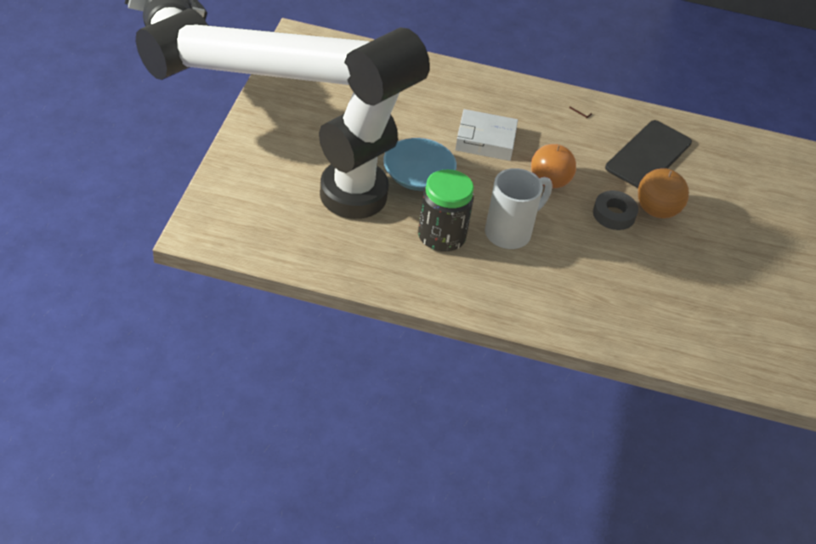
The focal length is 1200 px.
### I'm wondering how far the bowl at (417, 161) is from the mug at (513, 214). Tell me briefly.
Best guess: 0.22 metres.

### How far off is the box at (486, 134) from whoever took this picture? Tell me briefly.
The box at (486, 134) sits about 1.86 metres away.

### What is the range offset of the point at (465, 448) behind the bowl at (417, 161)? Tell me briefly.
About 0.59 metres further away.

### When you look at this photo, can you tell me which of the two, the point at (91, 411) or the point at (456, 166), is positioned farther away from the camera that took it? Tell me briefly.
That's the point at (91, 411).

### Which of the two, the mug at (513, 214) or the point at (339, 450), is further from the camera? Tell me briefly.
The point at (339, 450) sits farther back.

